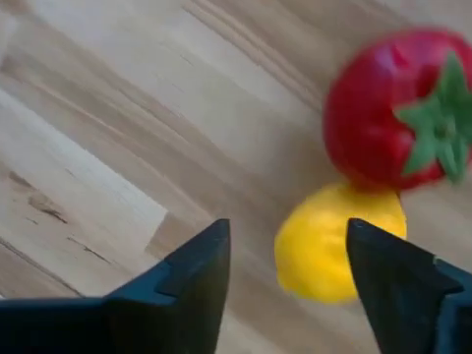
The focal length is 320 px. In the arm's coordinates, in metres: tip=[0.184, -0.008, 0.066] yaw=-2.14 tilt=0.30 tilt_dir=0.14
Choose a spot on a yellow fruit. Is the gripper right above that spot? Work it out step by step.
Yellow fruit: at (310, 247)
Spot straight below the gripper: (304, 204)
Offset right in the image ≈ 0.003 m
Offset up in the image ≈ -0.018 m
Image right, in the arm's axes = (cos(yaw), sin(yaw)) = (cos(-2.14), sin(-2.14)) = (-0.539, -0.842)
Image up, in the arm's axes = (-sin(yaw), cos(yaw)) = (0.842, -0.539)
Move = offset right × image right + offset up × image up = 0.003 × (-0.539, -0.842) + (-0.018) × (0.842, -0.539) = (-0.017, 0.007) m
New position = tip + move = (0.184, -0.008) + (-0.017, 0.007) = (0.167, -0.001) m
Length of the move = √((-0.017)² + 0.007²) = 0.018 m
Lined up (within 0.02 m)? 0.018 < 0.02, so yes
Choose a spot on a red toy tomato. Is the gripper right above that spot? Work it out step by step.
Red toy tomato: at (417, 96)
Spot straight below the gripper: (304, 204)
Offset right in the image ≈ 0.039 m
Offset up in the image ≈ 0.045 m
Image right, in the arm's axes = (cos(yaw), sin(yaw)) = (cos(-2.14), sin(-2.14)) = (-0.539, -0.842)
Image up, in the arm's axes = (-sin(yaw), cos(yaw)) = (0.842, -0.539)
Move = offset right × image right + offset up × image up = 0.039 × (-0.539, -0.842) + 0.045 × (0.842, -0.539) = (0.017, -0.057) m
New position = tip + move = (0.184, -0.008) + (0.017, -0.057) = (0.201, -0.065) m
Length of the move = √(0.017² + (-0.057)²) = 0.059 m
Lined up (within 0.02 m)? 0.059 ≥ 0.02, so no
